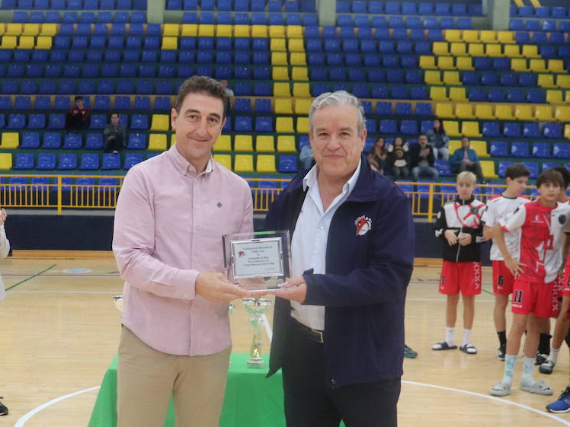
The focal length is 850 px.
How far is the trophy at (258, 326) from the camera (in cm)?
415.2
